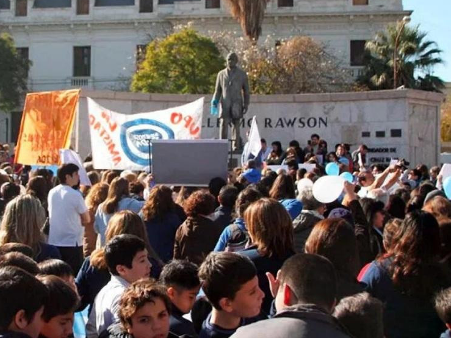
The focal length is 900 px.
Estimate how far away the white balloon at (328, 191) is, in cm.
706.6
